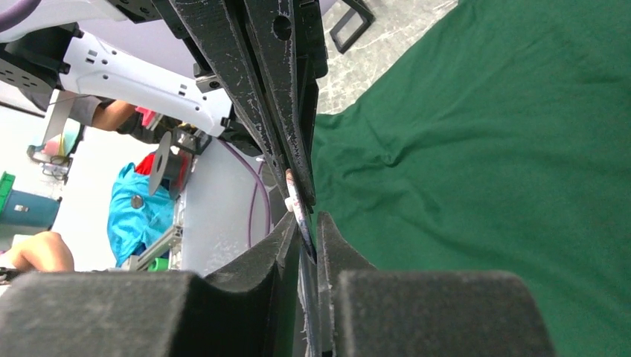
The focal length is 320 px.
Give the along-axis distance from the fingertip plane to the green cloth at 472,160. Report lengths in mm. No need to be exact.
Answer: I'd say 152 millimetres.
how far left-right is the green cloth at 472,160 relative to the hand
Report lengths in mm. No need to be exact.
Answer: 165 millimetres to the right to line up with the green cloth at 472,160.
